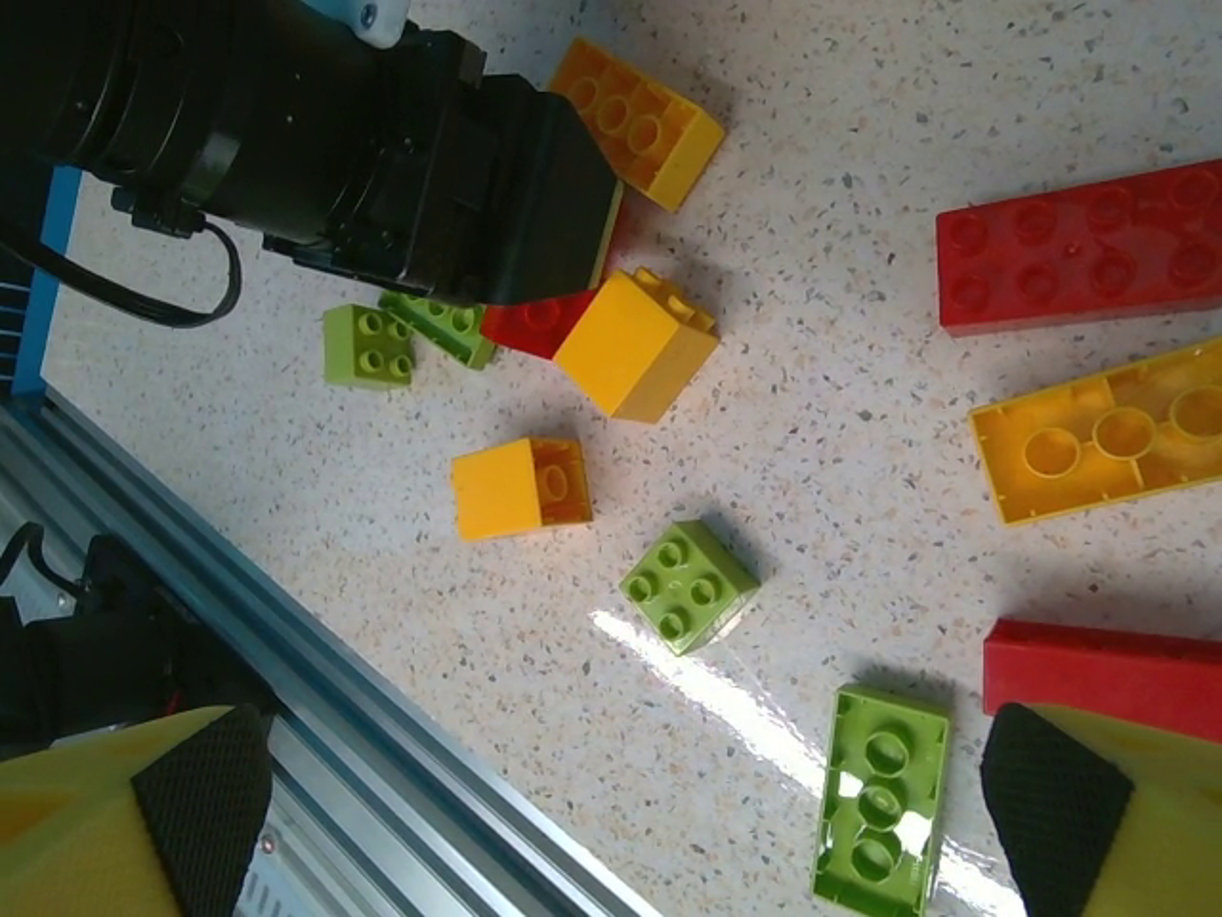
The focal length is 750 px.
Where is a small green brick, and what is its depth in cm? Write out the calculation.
Position in the image: (690, 587)
Edges: (652, 549), (724, 625)
Size in the image = sqrt((724 - 652)^2 + (625 - 549)^2) = 105 px
Physical size ≈ 3.4 cm
Distance from the camera = focal length * physical size / size in the image = 750 * 3.4 / 105 = 24.3 cm
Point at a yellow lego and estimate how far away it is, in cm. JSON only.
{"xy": [659, 142], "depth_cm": 24.5}
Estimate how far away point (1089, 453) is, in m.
0.182
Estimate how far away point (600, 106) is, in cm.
25.8
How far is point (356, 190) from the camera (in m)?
0.188
